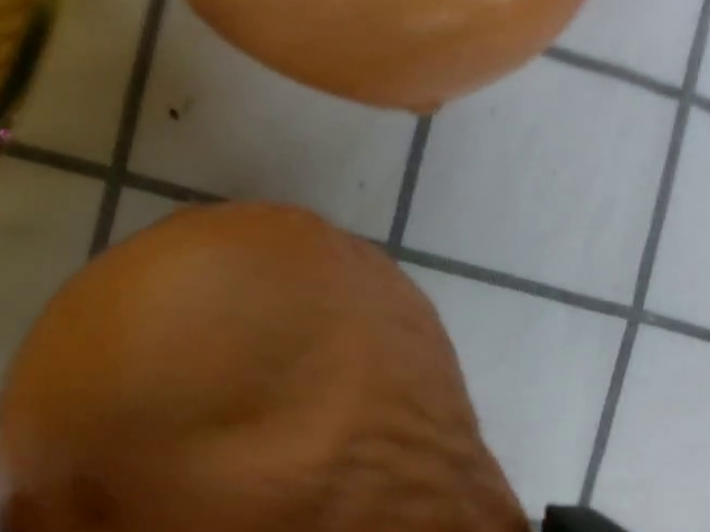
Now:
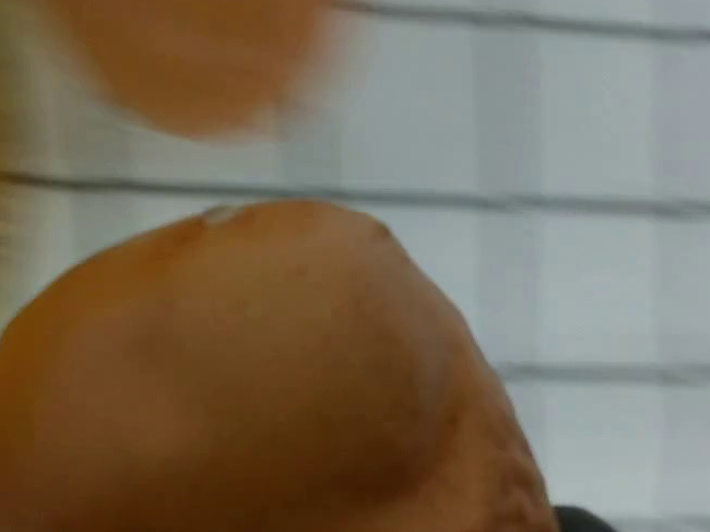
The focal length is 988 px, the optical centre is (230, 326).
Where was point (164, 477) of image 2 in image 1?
moved
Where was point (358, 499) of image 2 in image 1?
moved
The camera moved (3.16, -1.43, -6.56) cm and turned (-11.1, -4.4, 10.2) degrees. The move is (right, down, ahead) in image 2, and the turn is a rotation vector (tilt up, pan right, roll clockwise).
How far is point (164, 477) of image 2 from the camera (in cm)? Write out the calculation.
Match in image 1: it moved, so can't triangulate
Depth ≈ 8.6 cm
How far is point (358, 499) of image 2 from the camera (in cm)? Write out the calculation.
Match in image 1: it moved, so can't triangulate
Depth ≈ 8.7 cm
